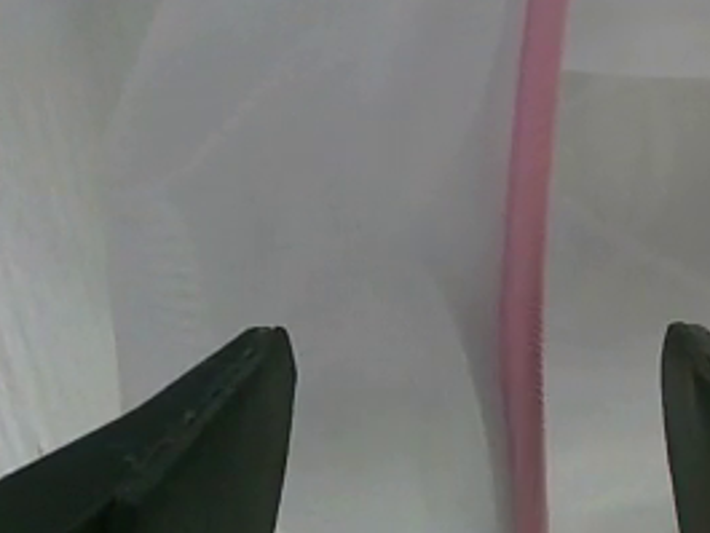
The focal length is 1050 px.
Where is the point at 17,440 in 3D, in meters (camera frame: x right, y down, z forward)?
(-0.078, 0.040, 0.254)

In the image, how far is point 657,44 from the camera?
19.9 cm

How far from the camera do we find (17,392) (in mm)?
251

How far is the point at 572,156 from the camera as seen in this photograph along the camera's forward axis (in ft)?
0.792

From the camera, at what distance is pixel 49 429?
0.254 m

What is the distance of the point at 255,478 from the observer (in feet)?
0.416

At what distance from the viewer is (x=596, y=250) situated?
24.8 cm

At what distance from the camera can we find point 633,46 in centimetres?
20.0

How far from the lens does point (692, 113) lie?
9.43 inches

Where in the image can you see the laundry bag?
[373, 245]

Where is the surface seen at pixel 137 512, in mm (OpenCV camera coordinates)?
(-17, 20, 87)
